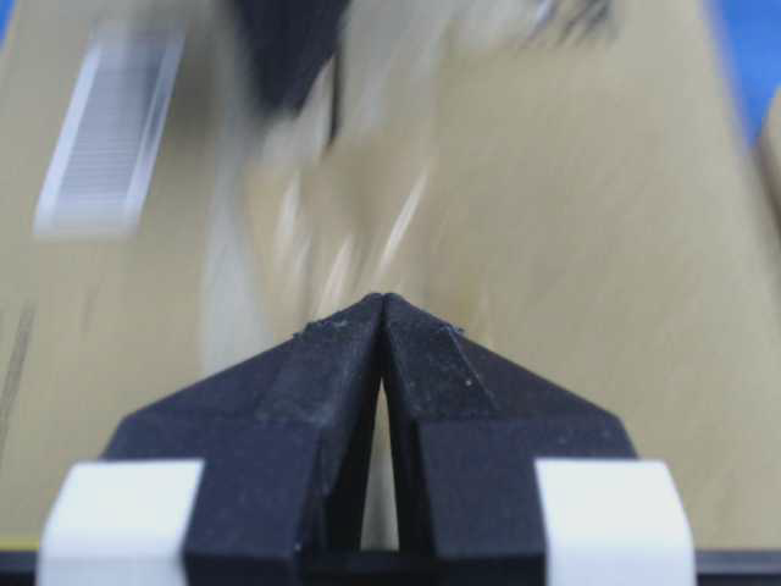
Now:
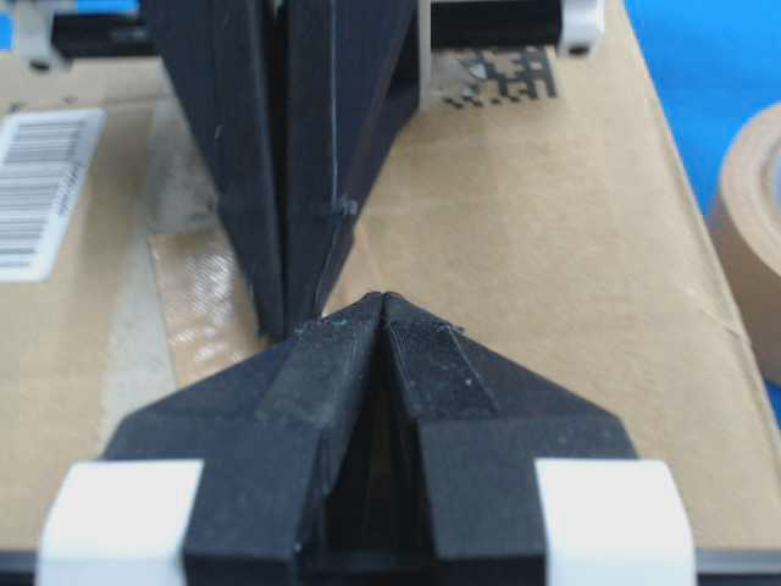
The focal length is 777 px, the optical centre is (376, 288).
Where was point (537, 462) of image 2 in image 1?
on the gripper
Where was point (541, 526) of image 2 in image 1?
on the gripper
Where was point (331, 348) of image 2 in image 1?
on the gripper
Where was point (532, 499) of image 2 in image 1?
on the gripper
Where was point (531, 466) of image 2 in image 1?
on the gripper
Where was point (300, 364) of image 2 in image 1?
on the gripper
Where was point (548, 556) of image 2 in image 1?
on the gripper
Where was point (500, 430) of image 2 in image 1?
on the gripper
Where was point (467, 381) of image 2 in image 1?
on the gripper
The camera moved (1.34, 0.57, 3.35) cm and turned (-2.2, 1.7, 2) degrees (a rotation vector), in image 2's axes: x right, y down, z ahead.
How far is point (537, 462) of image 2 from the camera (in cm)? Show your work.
In image 1: it moves with the camera, so can't triangulate
Estimated depth ≈ 6.8 cm
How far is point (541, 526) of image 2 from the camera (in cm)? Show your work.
In image 1: it moves with the camera, so can't triangulate
Estimated depth ≈ 6.2 cm
